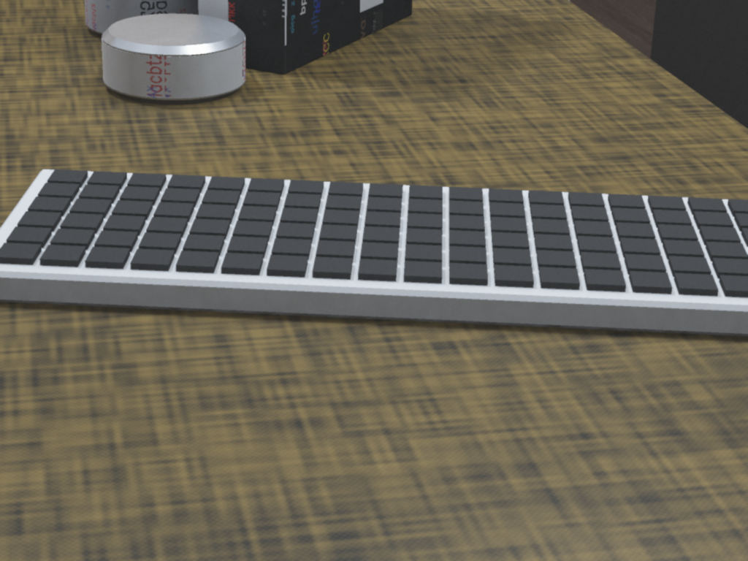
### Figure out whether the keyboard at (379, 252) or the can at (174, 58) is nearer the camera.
The keyboard is closest.

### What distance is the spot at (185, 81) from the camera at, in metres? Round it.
I'd estimate 0.91 m.

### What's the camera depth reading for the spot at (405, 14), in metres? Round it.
It's roughly 1.13 m from the lens.

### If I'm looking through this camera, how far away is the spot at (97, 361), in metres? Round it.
It's about 0.61 m away.

